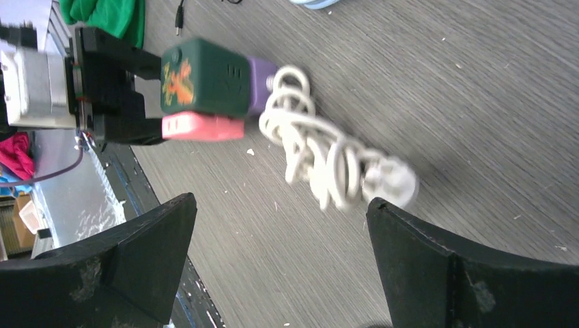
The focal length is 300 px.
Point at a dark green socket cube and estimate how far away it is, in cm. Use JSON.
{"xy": [205, 71], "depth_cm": 23.1}
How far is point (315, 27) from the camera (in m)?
0.261
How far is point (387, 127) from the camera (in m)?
0.228
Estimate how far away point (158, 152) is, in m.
0.438
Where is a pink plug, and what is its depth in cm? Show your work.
Pixel: (188, 126)
Endpoints: (162, 124), (244, 129)
Size in pixels = √((244 − 162)² + (129 − 124)²) = 82 px
Actual size ≈ 7.2 cm
Depth = focal length × actual size ÷ size in pixels = 300 × 7.2 ÷ 82 = 26.3 cm
